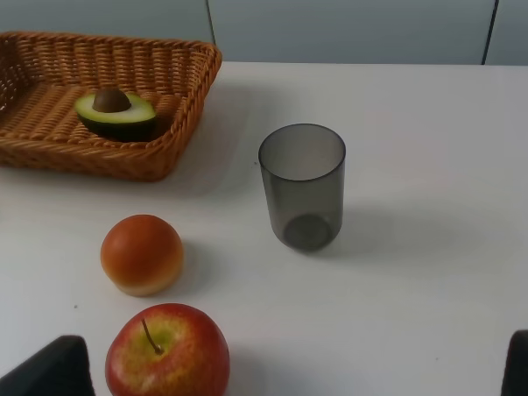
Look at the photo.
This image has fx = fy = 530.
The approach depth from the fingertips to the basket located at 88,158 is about 37.9 centimeters.
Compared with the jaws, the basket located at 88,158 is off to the left.
